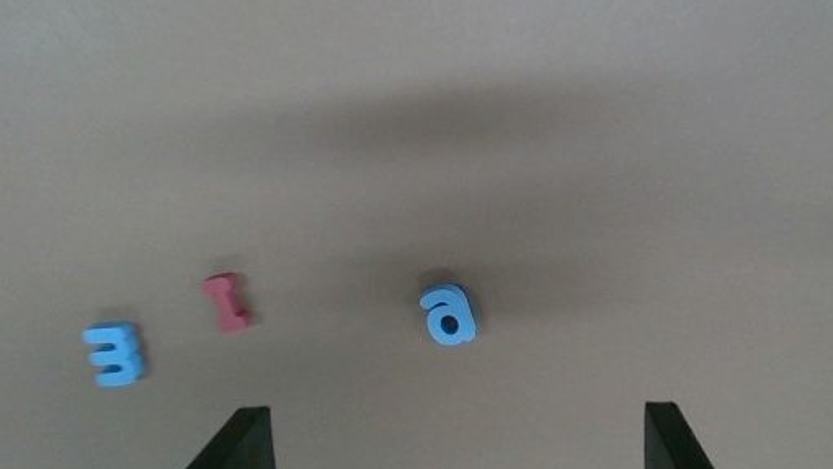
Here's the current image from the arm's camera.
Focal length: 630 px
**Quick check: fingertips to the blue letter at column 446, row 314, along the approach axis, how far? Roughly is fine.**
17 cm

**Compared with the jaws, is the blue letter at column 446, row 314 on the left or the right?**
left

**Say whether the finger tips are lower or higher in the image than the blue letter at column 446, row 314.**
lower

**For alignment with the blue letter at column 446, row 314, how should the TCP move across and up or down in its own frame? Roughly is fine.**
left: 2 cm, down: 3 cm

